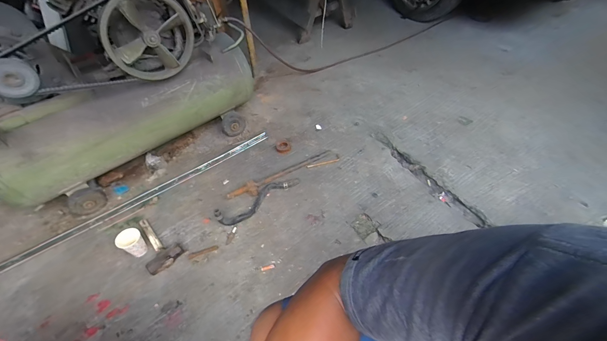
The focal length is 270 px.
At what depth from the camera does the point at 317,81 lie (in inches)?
64.05

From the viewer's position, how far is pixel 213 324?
78.4 cm

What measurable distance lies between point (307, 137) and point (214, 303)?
2.515ft

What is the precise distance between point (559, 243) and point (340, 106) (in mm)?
1285

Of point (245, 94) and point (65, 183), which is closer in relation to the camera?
point (65, 183)

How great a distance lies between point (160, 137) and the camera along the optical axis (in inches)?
41.39

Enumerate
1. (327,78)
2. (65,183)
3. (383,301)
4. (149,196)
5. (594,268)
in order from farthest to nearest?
1. (327,78)
2. (149,196)
3. (65,183)
4. (383,301)
5. (594,268)

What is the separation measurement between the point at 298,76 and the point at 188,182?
0.97 metres

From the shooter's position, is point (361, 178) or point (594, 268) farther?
point (361, 178)

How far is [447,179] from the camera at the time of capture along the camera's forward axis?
3.690ft

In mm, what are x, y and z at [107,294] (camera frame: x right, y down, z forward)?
(-619, 391, 837)

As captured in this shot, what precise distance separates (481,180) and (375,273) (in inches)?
42.77

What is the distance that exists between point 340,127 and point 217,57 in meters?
0.62

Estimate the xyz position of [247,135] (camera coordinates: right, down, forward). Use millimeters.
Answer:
(-270, -171, 1284)

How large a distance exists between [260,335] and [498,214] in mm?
1042

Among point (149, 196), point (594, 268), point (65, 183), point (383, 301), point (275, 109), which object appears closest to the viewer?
point (594, 268)

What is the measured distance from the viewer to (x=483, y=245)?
199 mm

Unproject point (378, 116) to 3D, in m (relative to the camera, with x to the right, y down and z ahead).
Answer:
(0.382, -0.276, 1.353)

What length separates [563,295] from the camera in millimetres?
149

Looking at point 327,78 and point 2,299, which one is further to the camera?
point 327,78

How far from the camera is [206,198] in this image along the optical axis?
41.66 inches

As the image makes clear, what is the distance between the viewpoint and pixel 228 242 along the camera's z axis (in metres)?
0.95

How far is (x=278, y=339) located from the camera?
31.2 centimetres
